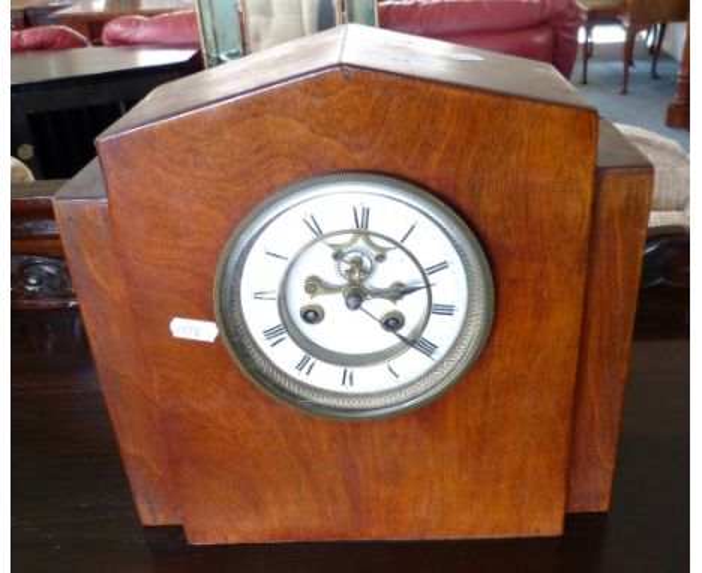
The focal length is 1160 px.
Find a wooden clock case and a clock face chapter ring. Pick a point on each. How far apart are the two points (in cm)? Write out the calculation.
Wooden clock case: pixel (437, 147), depth ≈ 55.3 cm
Clock face chapter ring: pixel (353, 296), depth ≈ 58.8 cm
Offset across the image ≈ 8.2 cm
Depth offset = 58.8 - 55.3 = 3.5 cm
Distance = √(offset across the image² + depth offset²) = √(8.2² + 3.5²) = 8.9 cm
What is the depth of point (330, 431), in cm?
62.2
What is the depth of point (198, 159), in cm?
56.3
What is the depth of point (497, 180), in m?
0.560
